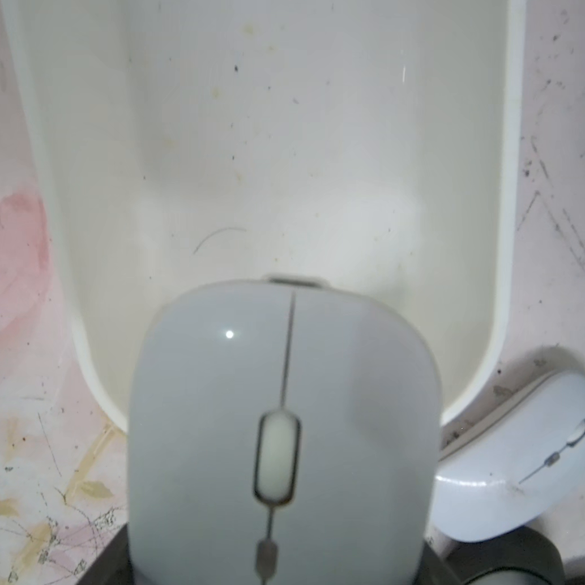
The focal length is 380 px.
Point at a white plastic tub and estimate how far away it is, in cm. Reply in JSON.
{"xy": [257, 135], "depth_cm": 18.3}
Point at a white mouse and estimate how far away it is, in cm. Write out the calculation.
Pixel: (521, 458)
Opposite edges: (486, 418), (552, 504)
Apparent span = √((552 − 486)² + (504 − 418)²) = 108 px
Real span ≈ 5.5 cm
Depth = focal length × real span / apparent span = 380 × 5.5 / 108 = 19.4 cm
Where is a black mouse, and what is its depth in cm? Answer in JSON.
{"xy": [510, 572], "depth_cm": 20.8}
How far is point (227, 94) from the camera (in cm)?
17.9
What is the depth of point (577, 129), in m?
0.183
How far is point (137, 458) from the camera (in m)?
0.071
